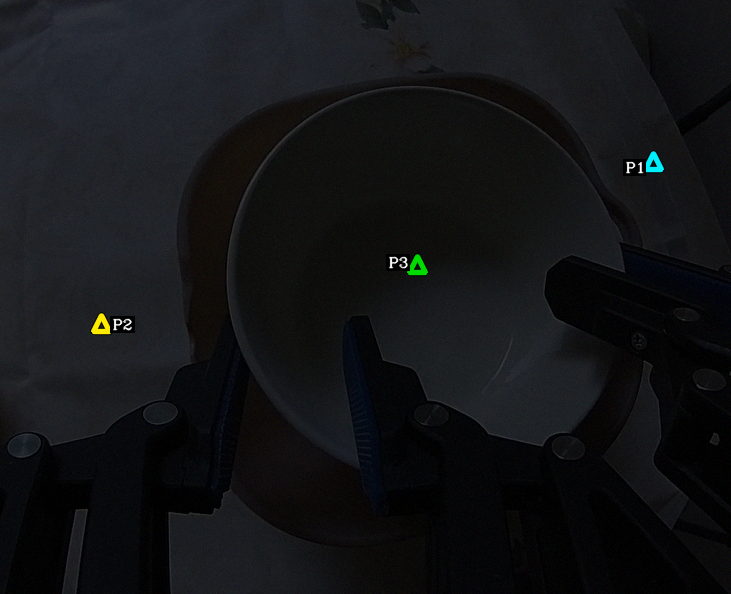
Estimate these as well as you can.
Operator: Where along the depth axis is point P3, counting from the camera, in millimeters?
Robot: 152 mm
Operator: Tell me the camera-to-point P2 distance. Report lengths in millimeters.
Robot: 181 mm
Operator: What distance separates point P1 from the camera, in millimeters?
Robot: 180 mm
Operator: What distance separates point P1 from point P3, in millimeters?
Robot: 133 mm
